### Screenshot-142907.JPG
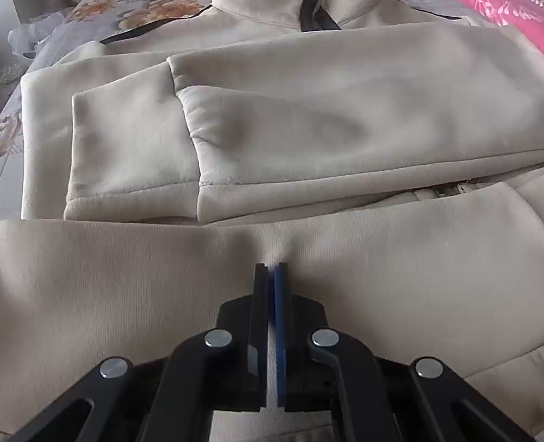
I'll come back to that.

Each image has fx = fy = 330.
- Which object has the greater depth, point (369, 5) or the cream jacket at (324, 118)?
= point (369, 5)
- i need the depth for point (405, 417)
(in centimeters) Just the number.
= 6.5
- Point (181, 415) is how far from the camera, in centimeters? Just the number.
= 5.5
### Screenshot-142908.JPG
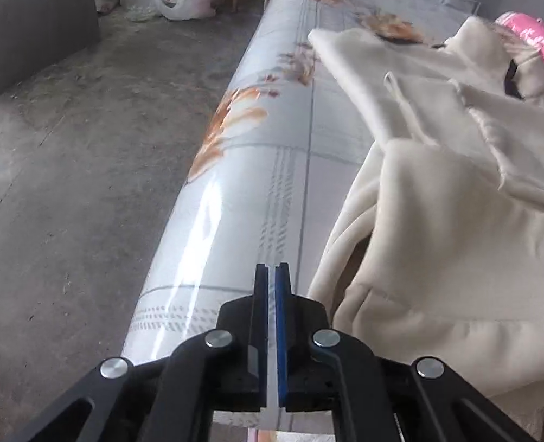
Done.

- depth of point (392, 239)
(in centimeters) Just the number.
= 14.9
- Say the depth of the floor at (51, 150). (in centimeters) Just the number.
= 78.7
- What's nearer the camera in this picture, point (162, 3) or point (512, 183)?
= point (512, 183)
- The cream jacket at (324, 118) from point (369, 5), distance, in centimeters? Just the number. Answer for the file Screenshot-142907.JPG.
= 19.1
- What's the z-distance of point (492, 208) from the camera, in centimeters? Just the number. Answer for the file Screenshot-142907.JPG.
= 14.4
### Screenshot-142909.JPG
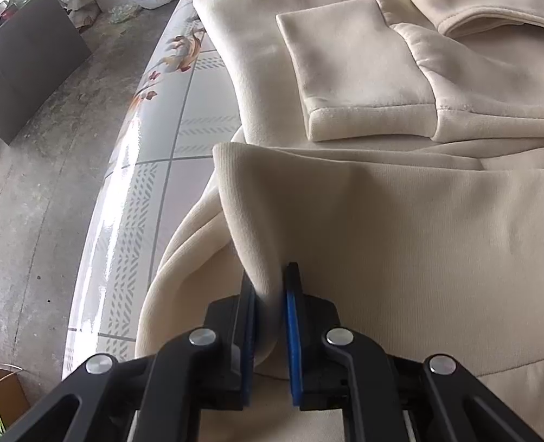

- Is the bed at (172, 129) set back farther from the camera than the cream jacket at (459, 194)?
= yes
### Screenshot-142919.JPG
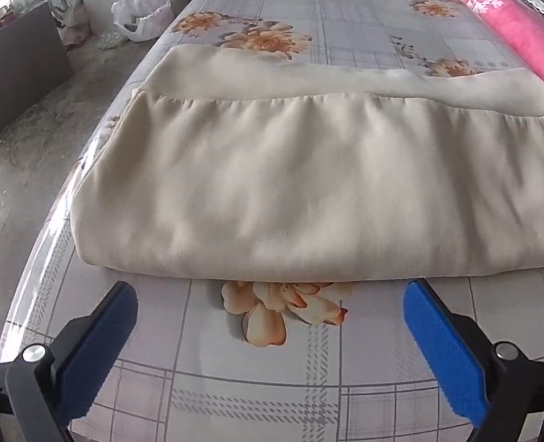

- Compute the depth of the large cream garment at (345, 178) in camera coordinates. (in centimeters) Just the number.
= 22.0
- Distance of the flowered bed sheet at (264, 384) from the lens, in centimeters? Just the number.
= 18.1
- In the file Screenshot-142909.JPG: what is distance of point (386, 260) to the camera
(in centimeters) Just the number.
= 12.2
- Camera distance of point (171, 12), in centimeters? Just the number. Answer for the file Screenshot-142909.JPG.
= 117.9
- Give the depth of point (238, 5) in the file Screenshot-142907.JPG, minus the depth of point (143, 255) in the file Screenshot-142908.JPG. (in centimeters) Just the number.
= -41.5
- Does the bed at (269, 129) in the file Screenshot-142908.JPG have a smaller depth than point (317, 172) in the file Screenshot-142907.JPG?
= no
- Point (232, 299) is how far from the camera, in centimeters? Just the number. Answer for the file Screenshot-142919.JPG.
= 21.1
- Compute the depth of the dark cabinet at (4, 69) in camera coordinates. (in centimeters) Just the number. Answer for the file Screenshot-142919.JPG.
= 90.8
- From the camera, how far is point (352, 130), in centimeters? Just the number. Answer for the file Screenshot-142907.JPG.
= 17.8
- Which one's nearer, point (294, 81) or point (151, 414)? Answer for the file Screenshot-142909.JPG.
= point (151, 414)
